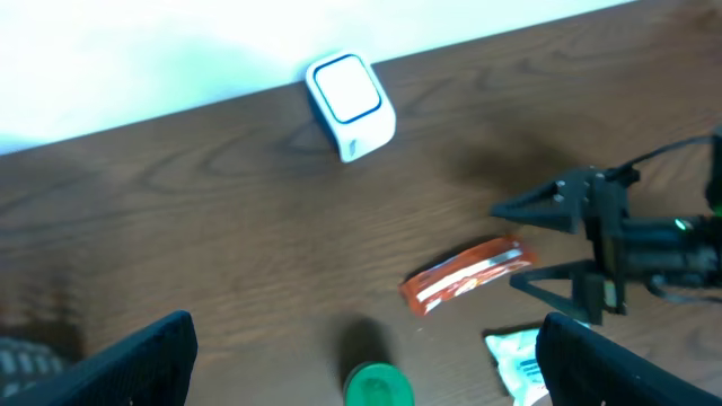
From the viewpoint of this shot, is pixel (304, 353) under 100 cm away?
yes
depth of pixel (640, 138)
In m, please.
0.584 m or so.
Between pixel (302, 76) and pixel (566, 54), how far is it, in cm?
Roughly 46.3 cm.
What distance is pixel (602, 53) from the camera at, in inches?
The depth is 25.5 in.
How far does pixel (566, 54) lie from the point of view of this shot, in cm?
Depth: 64.1 cm.
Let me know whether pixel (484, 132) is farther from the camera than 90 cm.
no
